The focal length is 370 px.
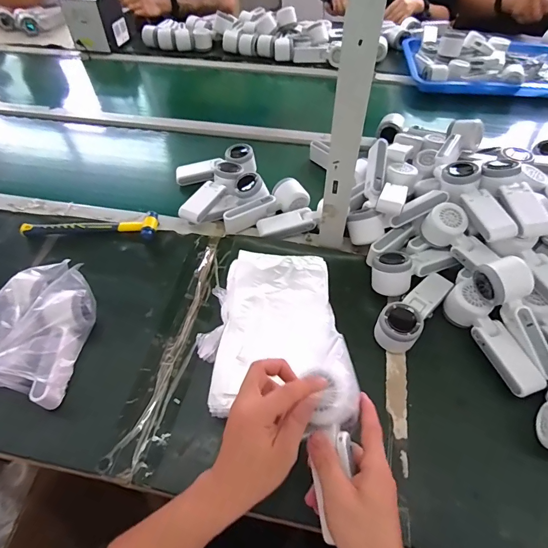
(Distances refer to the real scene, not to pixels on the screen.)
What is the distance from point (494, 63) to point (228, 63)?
0.75 m

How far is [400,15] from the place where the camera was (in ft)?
4.07

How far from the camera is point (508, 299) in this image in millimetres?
504

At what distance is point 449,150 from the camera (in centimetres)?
70.4

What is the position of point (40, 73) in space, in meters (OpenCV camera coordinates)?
(-1.043, -0.892, 1.670)

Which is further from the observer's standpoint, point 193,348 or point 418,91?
point 418,91

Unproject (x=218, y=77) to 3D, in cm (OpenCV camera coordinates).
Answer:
(-26.2, -93.2, 177.6)

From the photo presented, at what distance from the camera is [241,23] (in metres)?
1.20

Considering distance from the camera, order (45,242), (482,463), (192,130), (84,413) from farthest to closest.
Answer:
(192,130)
(45,242)
(84,413)
(482,463)

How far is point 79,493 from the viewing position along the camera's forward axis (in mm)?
594

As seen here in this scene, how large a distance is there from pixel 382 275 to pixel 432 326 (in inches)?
4.09

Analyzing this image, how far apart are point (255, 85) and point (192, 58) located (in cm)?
84.4

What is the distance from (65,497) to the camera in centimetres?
58.5

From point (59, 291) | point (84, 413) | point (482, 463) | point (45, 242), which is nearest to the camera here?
point (482, 463)

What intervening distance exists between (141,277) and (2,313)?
0.656ft

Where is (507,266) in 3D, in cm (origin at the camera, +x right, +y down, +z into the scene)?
(31.4, -1.1, 50.3)

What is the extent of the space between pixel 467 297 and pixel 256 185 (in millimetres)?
401

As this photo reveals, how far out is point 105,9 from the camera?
3.666ft

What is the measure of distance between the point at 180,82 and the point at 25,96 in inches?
29.55

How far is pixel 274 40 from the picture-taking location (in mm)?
1113

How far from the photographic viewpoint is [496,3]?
1309mm

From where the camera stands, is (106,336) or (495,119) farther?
(495,119)

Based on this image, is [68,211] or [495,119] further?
[495,119]
